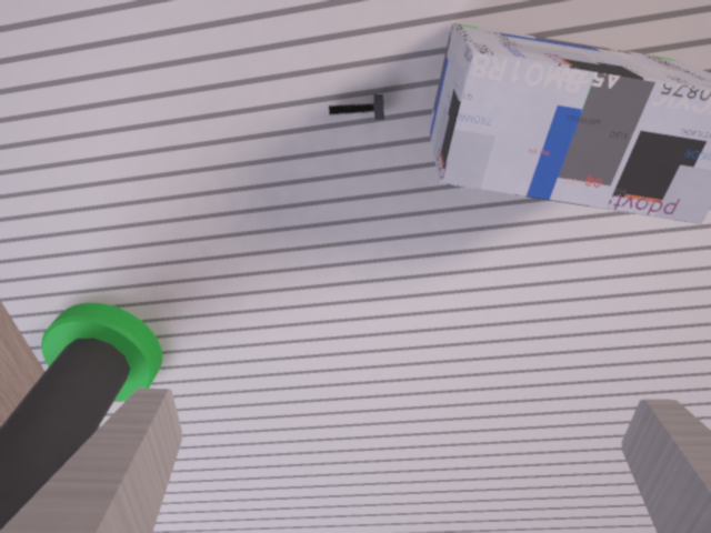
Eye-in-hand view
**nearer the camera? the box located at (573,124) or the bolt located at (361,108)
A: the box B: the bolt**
A

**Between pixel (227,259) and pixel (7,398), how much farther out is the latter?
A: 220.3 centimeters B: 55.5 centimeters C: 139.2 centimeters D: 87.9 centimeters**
C

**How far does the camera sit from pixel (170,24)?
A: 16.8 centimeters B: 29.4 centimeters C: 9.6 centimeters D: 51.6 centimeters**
B

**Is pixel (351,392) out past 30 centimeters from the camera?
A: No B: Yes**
B

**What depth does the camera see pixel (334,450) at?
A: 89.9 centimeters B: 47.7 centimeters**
B

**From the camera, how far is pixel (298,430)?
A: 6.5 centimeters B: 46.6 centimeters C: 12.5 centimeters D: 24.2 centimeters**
B

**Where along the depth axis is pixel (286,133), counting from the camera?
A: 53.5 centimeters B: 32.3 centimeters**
B

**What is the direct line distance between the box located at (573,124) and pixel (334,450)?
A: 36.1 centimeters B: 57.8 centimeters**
A

